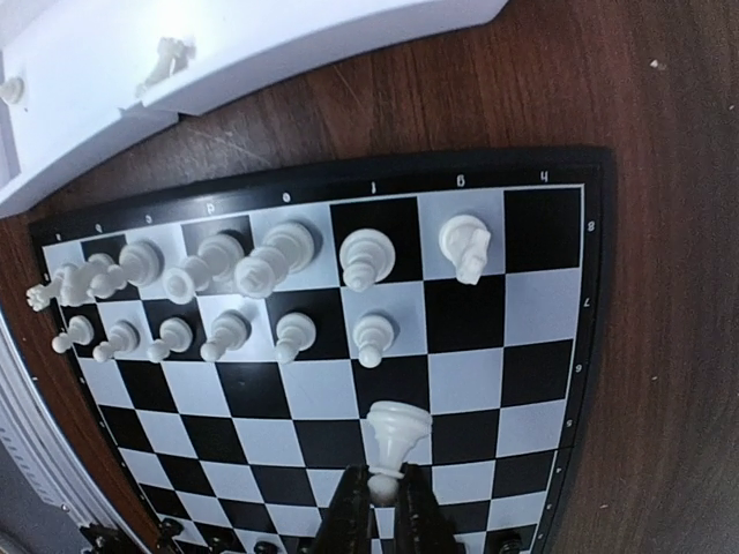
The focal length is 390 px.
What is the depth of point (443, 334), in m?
0.152
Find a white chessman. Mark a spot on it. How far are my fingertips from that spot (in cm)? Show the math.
Where the fingertips would meet: at (381, 484), depth: about 9.2 cm
White chessman: at (278, 259), depth: about 11.8 cm
Ahead = object depth - fingertip depth = 11.8 - 9.2 = 2.6 cm
Right of the fingertips: about -3.1 cm
Down from the fingertips: about -5.9 cm
Distance = sqrt(ahead^2 + right^2 + down^2) = sqrt(2.6^2 + (-3.1)^2 + (-5.9)^2) = 7.2 cm
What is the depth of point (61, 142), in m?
0.113
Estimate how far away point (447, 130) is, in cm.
14.4
